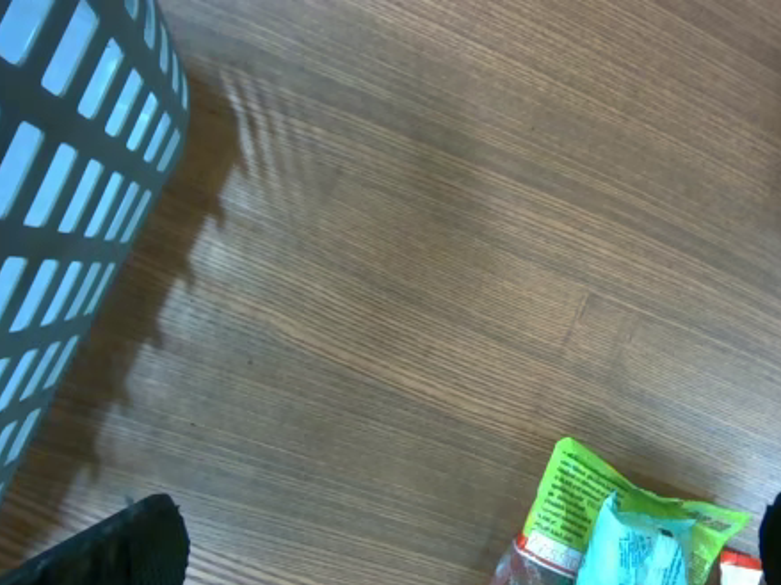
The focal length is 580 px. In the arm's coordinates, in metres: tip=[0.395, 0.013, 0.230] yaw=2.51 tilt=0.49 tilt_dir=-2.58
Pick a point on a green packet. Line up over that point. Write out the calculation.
Green packet: pixel (579, 482)
Where the gripper would land: (393, 376)
Gap right in the image ≈ 0.106 m
Gap up in the image ≈ -0.060 m
Image right, in the arm's axes = (cos(yaw), sin(yaw)) = (cos(2.51), sin(2.51)) = (-0.807, 0.590)
Image up, in the arm's axes = (-sin(yaw), cos(yaw)) = (-0.590, -0.807)
Move = gap right * image right + gap up * image up = 0.106 * (-0.807, 0.590) + (-0.060) * (-0.590, -0.807) = (-0.050, 0.111) m
New position = tip + move = (0.395, 0.013) + (-0.050, 0.111) = (0.345, 0.124) m
Length of the move = sqrt((-0.050)^2 + 0.111^2) = 0.122 m
Lined up before the move (within 0.02 m)? 0.122 >= 0.02, so no
